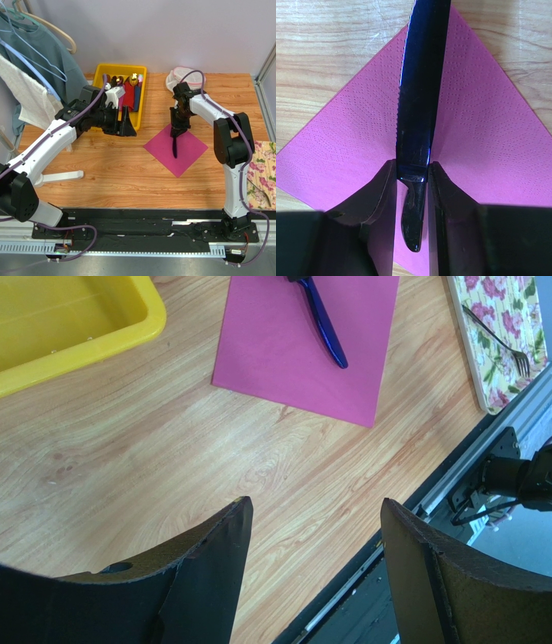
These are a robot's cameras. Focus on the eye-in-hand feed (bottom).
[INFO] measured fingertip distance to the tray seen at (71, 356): 18 cm
